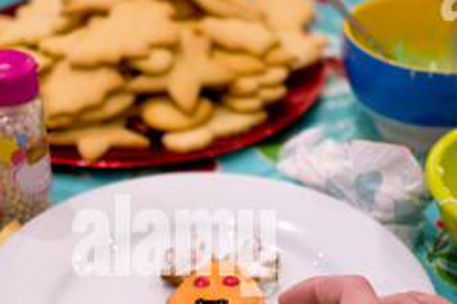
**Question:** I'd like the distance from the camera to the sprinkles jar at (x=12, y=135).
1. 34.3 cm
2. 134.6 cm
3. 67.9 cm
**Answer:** 3

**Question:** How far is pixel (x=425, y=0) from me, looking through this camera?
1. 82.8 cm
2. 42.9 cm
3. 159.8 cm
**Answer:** 1

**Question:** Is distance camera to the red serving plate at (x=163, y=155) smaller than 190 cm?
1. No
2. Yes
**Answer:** 2

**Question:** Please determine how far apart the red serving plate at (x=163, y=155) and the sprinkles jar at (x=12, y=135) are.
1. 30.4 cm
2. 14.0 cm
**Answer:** 2

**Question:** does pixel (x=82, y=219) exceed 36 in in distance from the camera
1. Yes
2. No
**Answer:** 2

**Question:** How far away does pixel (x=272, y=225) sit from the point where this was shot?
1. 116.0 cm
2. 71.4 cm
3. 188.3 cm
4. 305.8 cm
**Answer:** 2

